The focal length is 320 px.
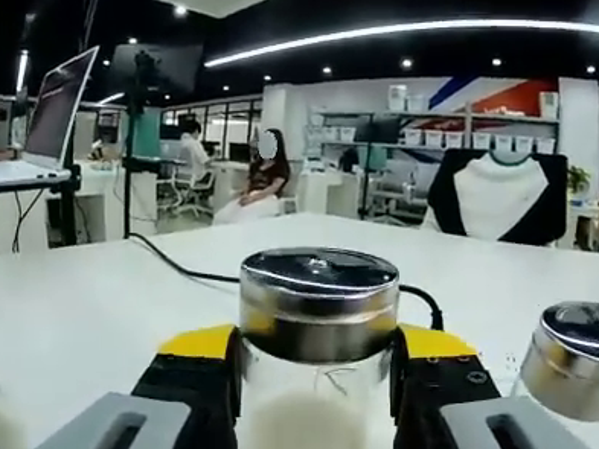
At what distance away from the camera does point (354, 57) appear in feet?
15.57

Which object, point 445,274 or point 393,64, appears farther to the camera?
point 393,64

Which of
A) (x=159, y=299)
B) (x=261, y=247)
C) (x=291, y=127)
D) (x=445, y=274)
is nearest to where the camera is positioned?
(x=159, y=299)

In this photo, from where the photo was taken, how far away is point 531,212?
0.69 m

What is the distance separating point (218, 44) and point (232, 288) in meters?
5.01

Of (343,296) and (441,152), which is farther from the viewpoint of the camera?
(441,152)

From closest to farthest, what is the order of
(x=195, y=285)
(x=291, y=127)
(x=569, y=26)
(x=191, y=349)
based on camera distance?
1. (x=191, y=349)
2. (x=195, y=285)
3. (x=569, y=26)
4. (x=291, y=127)

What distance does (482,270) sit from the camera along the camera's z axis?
1.627ft

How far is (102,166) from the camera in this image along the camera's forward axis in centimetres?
166.1

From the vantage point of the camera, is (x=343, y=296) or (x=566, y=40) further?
(x=566, y=40)

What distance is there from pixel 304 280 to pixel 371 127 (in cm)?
355.6

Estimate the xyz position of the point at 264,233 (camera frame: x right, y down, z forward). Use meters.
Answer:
(-0.077, 0.021, 0.707)

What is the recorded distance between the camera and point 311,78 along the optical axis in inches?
205.94

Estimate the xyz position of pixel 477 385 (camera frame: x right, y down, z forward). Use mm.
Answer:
(43, 42, 64)

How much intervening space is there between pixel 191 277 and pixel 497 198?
811mm

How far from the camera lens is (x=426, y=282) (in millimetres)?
448

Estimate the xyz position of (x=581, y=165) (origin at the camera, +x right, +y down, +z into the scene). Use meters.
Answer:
(3.793, -0.659, 3.047)

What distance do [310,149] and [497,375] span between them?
17.671 feet

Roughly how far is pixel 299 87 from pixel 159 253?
549.4 centimetres

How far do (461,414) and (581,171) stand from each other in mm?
2972

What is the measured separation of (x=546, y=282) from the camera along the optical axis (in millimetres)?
411

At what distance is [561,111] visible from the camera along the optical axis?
3152 mm

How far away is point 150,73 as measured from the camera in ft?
5.10
